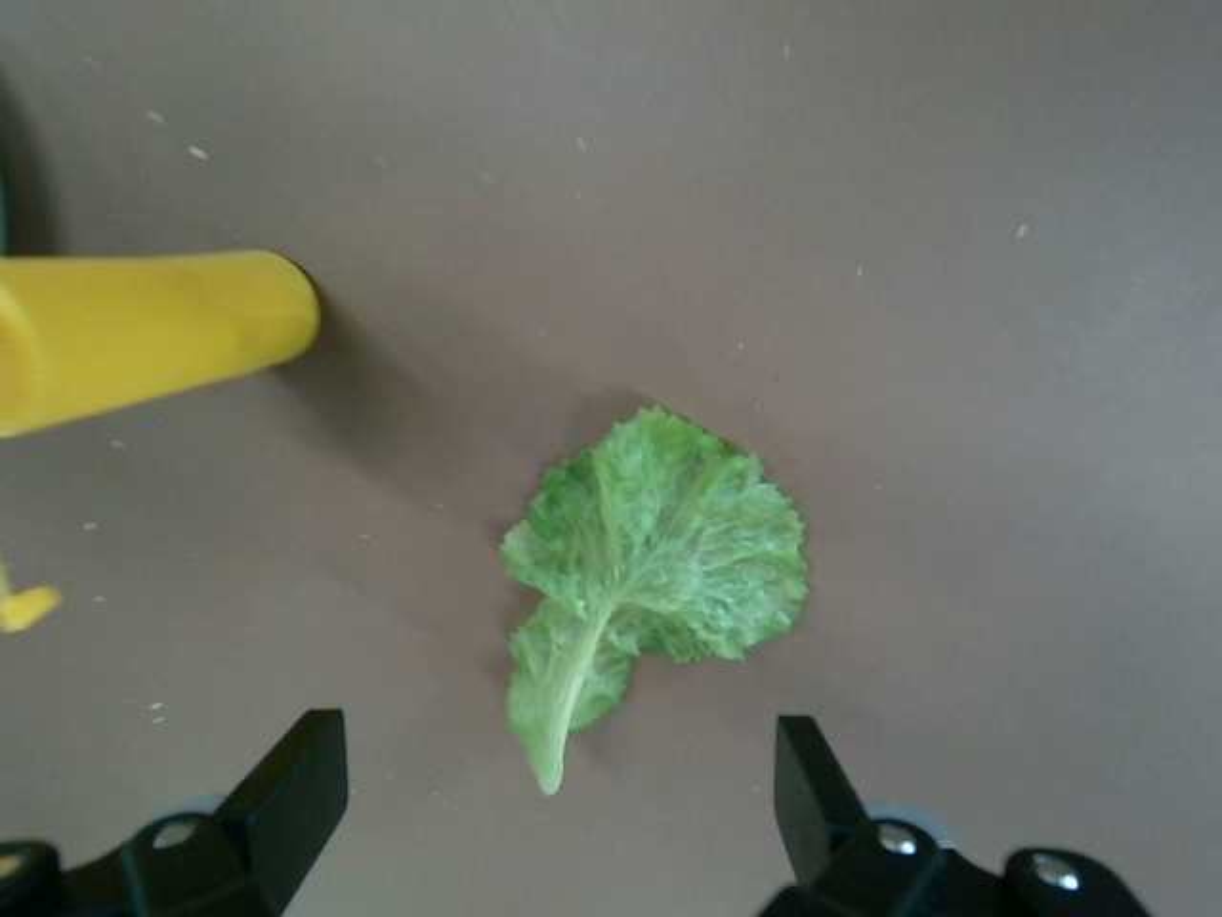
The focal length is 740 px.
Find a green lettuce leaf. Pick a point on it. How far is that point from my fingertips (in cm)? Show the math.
Where the fingertips would meet: at (567, 730), depth ≈ 16.4 cm
Green lettuce leaf: at (655, 543), depth ≈ 29.8 cm
Forward = object depth - fingertip depth = 29.8 - 16.4 = 13.4 cm
Right of the fingertips ≈ 2.7 cm
Down from the fingertips ≈ -2.7 cm
Distance = √(forward² + right² + down²) = √(13.4² + 2.7² + (-2.7)²) = 13.9 cm
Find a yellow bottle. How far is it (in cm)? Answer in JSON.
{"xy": [100, 333], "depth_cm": 21.4}
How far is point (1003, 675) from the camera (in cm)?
30.7
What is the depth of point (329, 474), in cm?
34.0
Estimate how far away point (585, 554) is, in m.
0.307
